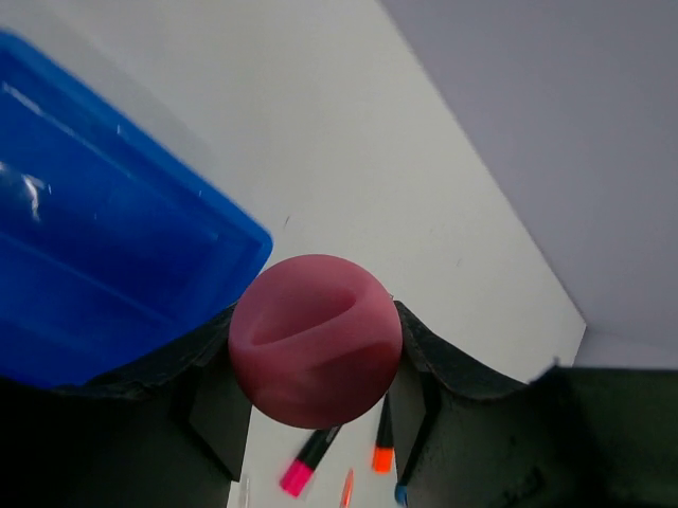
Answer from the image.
farther target (pixel <662, 286>, the pink cylinder @ <316, 339>) ... Pixel <662, 286>
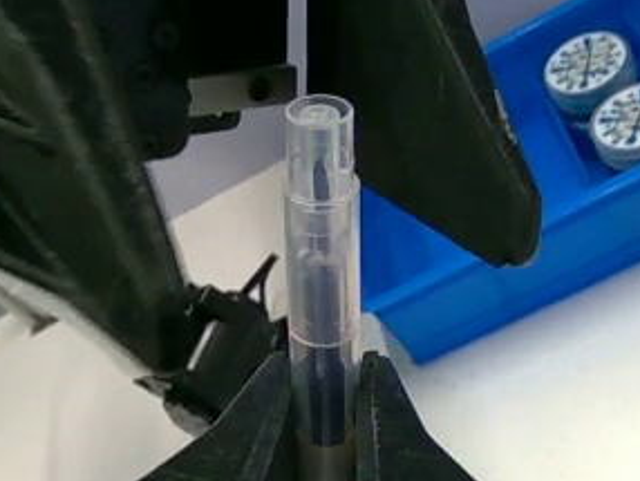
farther target (pixel <567, 356>, pixel <390, 48>) ... Pixel <567, 356>
